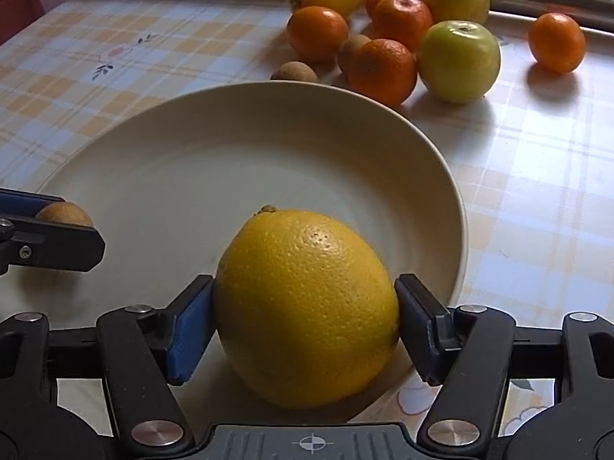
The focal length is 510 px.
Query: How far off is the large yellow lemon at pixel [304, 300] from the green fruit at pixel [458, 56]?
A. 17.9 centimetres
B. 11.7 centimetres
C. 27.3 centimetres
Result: A
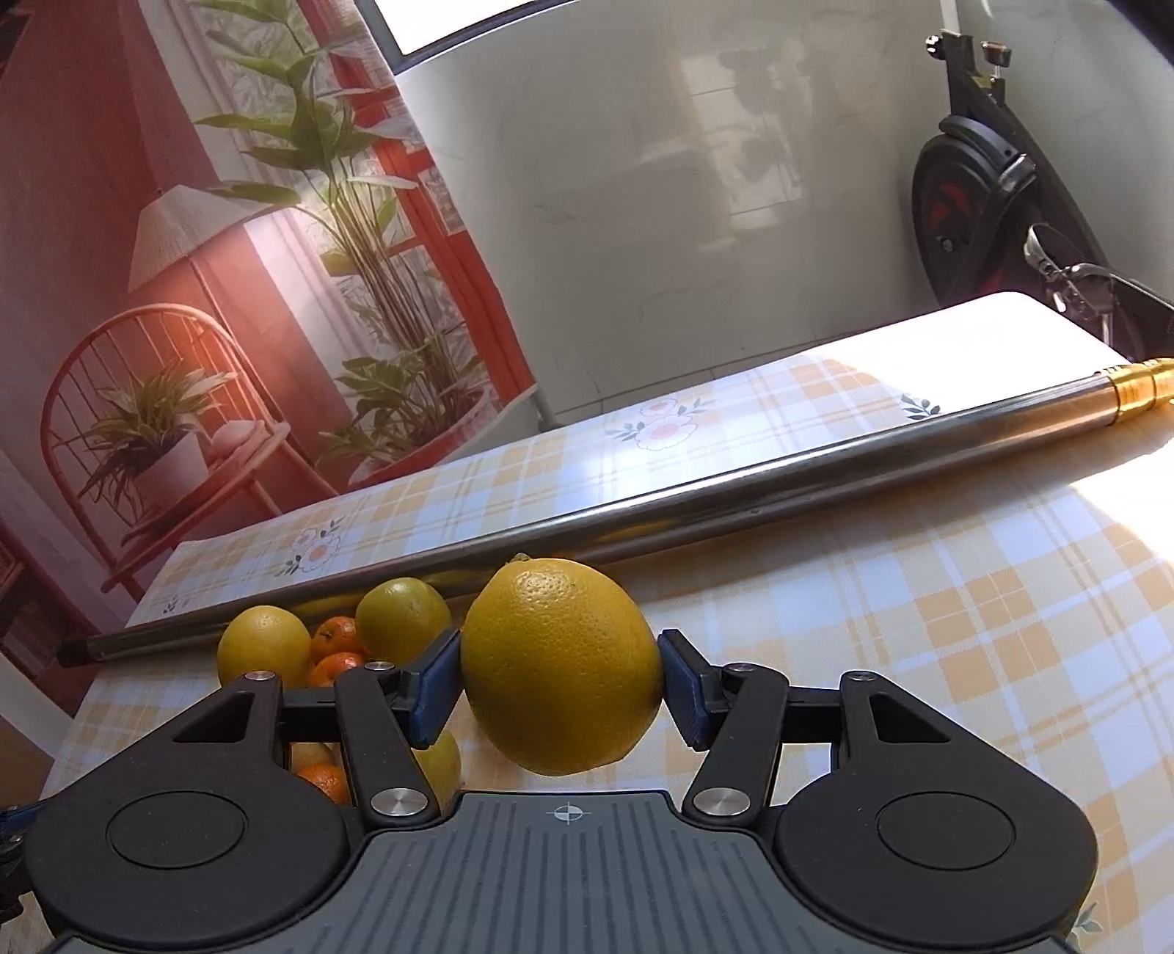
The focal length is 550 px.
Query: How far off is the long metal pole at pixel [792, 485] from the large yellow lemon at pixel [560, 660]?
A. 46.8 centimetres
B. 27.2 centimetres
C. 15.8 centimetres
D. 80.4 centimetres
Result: C
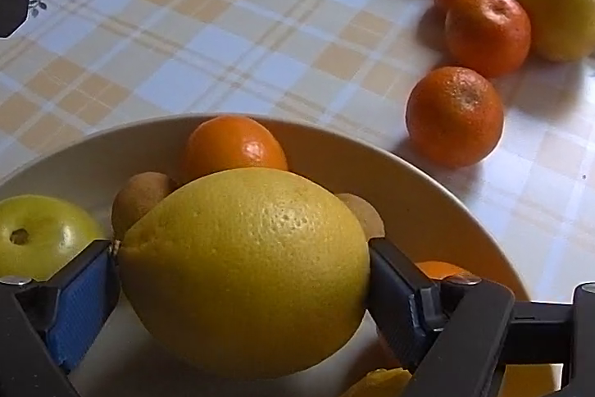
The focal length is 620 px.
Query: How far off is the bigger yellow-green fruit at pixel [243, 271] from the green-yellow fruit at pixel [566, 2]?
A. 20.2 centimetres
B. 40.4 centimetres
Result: A
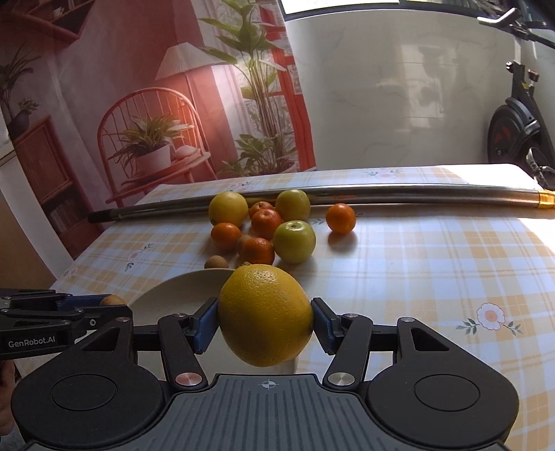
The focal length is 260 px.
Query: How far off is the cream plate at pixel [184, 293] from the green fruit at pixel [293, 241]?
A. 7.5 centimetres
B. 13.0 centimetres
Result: B
